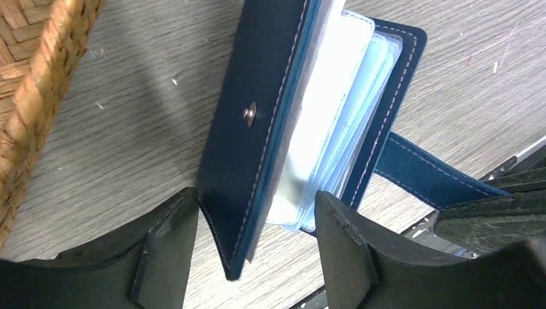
[request] Now determine: the snap stud at (250, 112) or the surface at (28, 150), which is farther from the camera? Reply in plain English.
[reply] The snap stud at (250, 112) is the farther one.
[request] distance the snap stud at (250, 112) and the surface at (63, 141)
Reply in plain English.
[reply] Roughly 0.085 m.
[request] How far from the surface at (207, 182) is the surface at (399, 201)? Reply in plain English.
[reply] Around 0.166 m, point to point.
[request] Roughly how much farther back than the surface at (63, 141) is the surface at (399, 201)? Reply in plain English.
[reply] Depth difference is 0.116 m.
[request] Can you tell how far the surface at (326, 69) is from the camera? Reply in plain English.
[reply] 0.129 m or so.
[request] i need the depth for the surface at (204, 253)
Reply in plain English.
[reply] It's roughly 0.182 m from the lens.
[request] From this vantage point, how far off is the surface at (207, 182)? Reply in plain English.
[reply] The surface at (207, 182) sits about 0.147 m away.
[request] What is the distance between the camera and the surface at (292, 167)? Reply in plain English.
[reply] 0.142 m, roughly.
